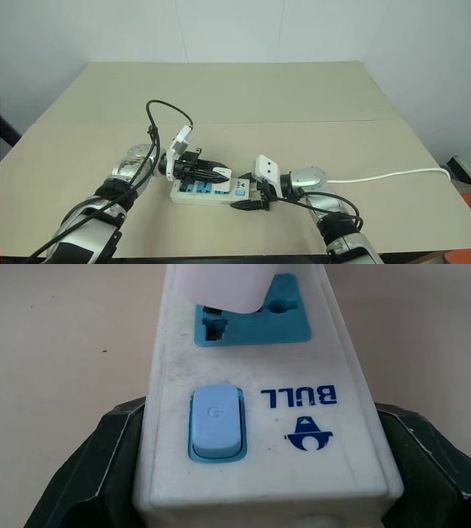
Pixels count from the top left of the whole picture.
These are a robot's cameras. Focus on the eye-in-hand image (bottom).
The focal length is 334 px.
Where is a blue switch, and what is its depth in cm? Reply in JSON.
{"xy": [213, 422], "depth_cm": 7.2}
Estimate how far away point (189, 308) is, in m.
0.10
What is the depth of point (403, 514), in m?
0.07
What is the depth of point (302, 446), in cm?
7.0
